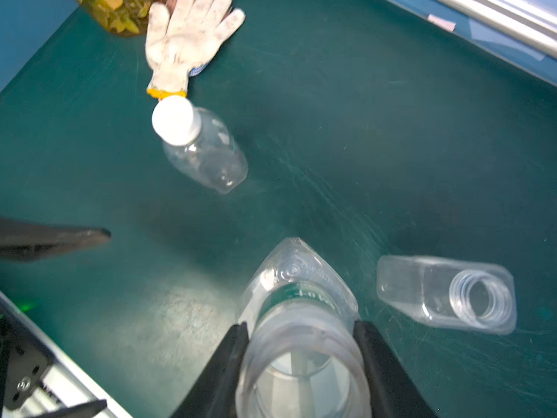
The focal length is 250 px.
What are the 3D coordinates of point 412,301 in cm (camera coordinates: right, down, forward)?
(13.2, 8.4, 24.4)

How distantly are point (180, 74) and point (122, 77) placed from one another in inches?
4.38

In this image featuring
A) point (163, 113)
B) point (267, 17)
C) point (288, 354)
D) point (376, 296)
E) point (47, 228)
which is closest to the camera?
point (288, 354)

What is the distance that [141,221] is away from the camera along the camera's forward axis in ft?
1.293

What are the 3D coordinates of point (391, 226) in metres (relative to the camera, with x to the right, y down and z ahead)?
(0.168, 0.022, 0.363)

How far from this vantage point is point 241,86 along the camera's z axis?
1.376 feet

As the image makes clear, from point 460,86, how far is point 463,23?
0.319 ft

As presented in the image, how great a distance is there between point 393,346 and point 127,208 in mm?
426

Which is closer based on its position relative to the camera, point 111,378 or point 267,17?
point 111,378

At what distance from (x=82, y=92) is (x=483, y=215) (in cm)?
67.0

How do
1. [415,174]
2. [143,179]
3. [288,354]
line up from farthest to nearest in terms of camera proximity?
[143,179], [415,174], [288,354]

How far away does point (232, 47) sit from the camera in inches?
17.06

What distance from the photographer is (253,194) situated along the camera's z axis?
1.272 ft

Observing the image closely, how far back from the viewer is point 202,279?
37.3 cm

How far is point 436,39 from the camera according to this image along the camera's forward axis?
409 millimetres

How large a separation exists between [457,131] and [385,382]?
1.426 feet

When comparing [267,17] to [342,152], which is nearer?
[342,152]

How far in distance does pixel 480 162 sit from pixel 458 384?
11.56 inches

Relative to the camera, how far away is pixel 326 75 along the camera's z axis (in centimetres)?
41.1

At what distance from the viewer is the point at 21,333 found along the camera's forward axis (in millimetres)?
371

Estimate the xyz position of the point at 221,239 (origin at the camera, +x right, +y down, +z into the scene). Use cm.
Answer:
(-8.2, 4.0, 38.0)

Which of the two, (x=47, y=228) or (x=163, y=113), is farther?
(x=163, y=113)

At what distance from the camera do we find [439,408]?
1.054 feet
